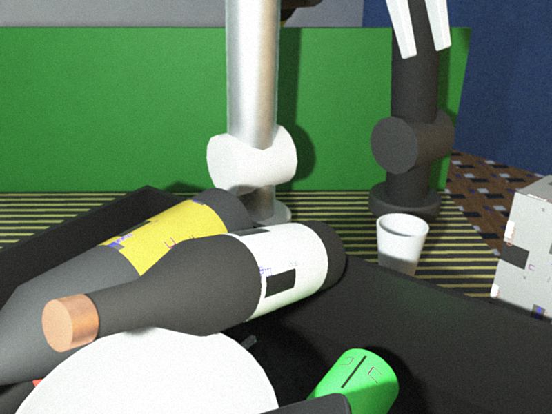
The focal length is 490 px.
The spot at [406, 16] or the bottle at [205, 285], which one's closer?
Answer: The bottle at [205, 285]
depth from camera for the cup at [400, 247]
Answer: 65.6 centimeters
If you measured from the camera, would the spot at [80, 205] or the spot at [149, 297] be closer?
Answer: The spot at [149, 297]
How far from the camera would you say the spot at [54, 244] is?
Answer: 58.8 centimeters
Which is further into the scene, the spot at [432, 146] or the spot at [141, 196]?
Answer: The spot at [432, 146]
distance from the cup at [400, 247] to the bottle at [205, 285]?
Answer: 37.6 centimeters
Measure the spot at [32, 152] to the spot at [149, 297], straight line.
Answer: 75.8 centimeters
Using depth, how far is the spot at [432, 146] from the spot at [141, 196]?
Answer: 45.9 centimeters
